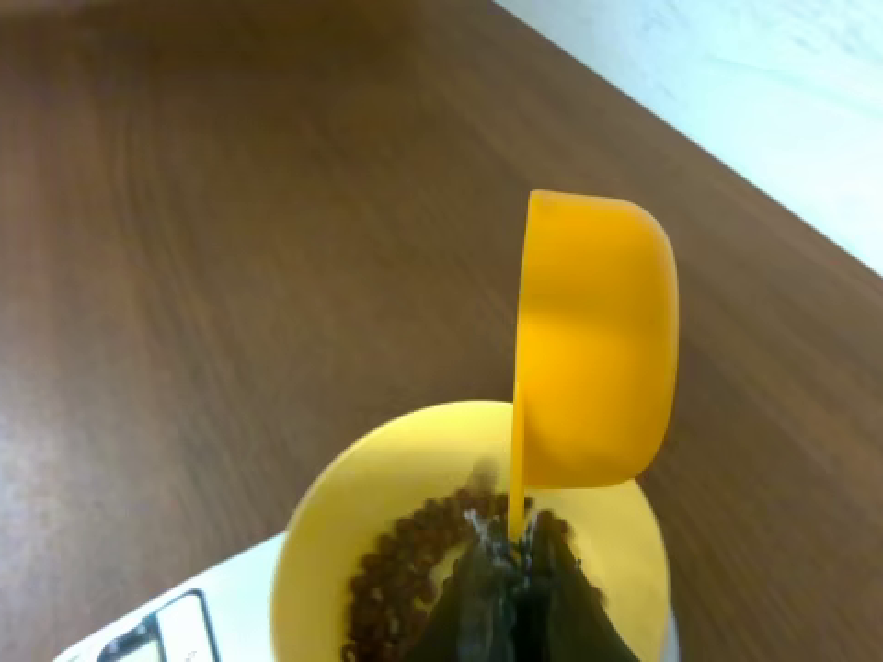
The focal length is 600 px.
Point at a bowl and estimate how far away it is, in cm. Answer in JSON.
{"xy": [407, 466], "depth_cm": 22.3}
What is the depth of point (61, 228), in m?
0.411
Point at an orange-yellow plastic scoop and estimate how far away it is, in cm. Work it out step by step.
Position in the image: (598, 284)
Edge pixels: (589, 486), (604, 200)
Apparent size = sqrt((604 - 589)**2 + (486 - 200)**2) = 286 px
Actual size ~ 5.1 cm
Depth = focal length * actual size / apparent size = 600 * 5.1 / 286 = 10.7 cm
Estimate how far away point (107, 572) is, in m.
0.259
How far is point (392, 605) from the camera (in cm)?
20.7
